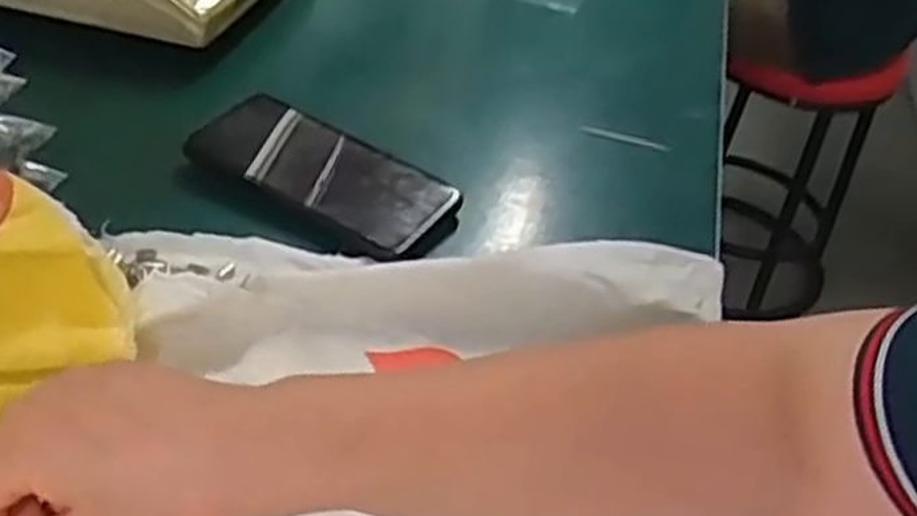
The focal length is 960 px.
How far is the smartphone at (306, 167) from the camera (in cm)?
57.7
